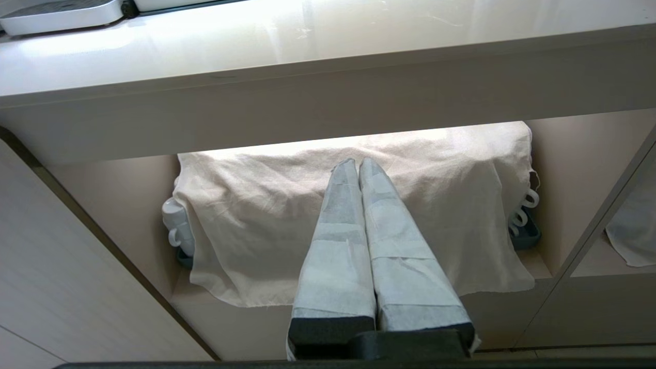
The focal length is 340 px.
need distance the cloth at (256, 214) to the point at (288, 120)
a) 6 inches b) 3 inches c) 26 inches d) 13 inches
d) 13 inches
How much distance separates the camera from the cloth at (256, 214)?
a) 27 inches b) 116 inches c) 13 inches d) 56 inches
a) 27 inches
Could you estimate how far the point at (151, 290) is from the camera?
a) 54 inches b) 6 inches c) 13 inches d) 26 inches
d) 26 inches
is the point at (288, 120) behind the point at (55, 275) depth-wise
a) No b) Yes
a) No
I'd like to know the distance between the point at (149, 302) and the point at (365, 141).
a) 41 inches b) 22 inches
b) 22 inches
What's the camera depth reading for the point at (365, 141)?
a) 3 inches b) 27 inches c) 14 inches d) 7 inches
b) 27 inches
